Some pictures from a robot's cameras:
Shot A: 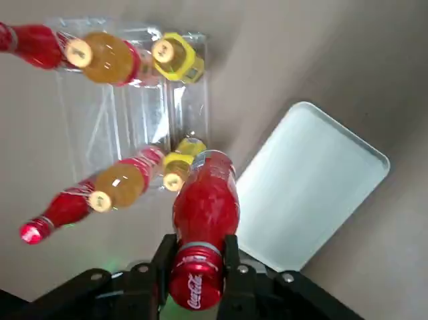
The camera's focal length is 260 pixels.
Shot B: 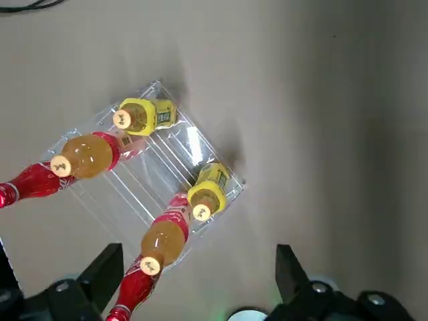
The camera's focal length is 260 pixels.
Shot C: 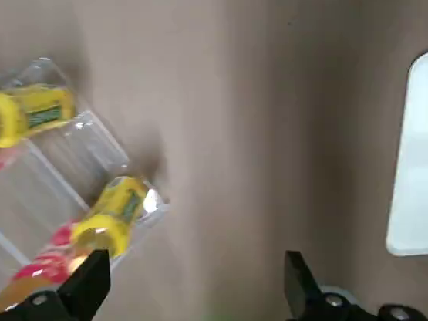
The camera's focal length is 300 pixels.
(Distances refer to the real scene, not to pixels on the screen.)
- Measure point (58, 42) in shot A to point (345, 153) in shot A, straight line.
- roughly 0.567m
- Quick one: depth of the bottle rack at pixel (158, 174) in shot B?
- It's 0.634m away.
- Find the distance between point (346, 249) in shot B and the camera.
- That's 0.628m.
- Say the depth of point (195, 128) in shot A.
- Estimated at 0.594m.
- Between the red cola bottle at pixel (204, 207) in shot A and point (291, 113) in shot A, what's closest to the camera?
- The red cola bottle at pixel (204, 207) in shot A is in front.
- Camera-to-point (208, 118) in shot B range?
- About 0.591m.
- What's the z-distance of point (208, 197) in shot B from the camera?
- Looks like 0.434m.
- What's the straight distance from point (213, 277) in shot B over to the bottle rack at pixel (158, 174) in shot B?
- Around 0.314m, point to point.
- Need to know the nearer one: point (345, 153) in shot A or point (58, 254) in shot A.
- Going with point (345, 153) in shot A.
